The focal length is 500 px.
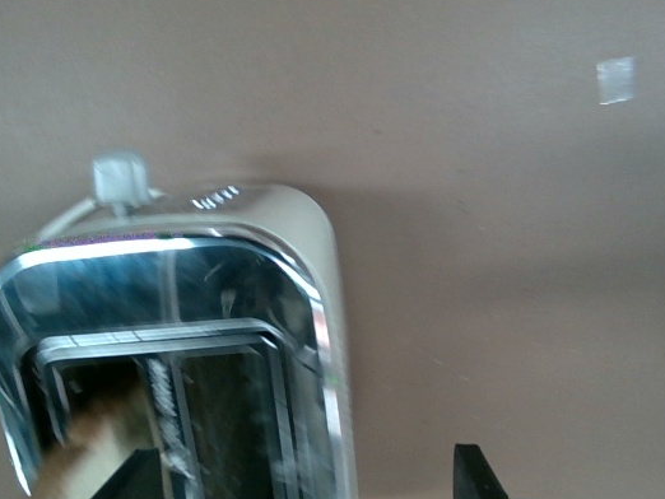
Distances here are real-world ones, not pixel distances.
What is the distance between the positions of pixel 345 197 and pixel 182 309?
0.654 feet

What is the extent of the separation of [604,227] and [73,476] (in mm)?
383

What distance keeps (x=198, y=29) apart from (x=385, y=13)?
0.428 feet

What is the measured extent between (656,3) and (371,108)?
211 millimetres

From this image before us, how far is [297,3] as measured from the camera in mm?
346

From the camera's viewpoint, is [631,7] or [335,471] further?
[631,7]

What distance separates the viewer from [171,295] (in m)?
0.200

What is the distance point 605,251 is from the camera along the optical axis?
0.386 metres

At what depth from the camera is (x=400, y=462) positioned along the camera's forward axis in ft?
1.405

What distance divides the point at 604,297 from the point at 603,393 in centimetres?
8.9

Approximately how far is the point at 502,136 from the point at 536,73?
0.162ft

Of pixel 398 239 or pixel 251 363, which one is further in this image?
pixel 398 239

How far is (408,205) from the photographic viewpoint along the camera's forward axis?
377 millimetres

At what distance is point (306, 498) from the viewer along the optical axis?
8.85 inches

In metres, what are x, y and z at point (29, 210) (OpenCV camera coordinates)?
(-0.229, -0.029, 0.377)

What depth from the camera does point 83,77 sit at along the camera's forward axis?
356 millimetres

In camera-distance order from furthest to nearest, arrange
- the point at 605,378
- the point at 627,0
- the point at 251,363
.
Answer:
the point at 605,378, the point at 627,0, the point at 251,363

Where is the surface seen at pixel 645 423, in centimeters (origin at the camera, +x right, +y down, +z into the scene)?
(27.6, 15.3, 42.0)

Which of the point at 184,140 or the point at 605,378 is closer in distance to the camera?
the point at 184,140

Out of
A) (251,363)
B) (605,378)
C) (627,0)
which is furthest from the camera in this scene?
(605,378)

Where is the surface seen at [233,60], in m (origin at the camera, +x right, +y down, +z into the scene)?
(-0.069, -0.133, 0.354)

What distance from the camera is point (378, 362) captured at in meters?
0.406

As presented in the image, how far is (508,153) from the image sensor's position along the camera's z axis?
1.209 feet
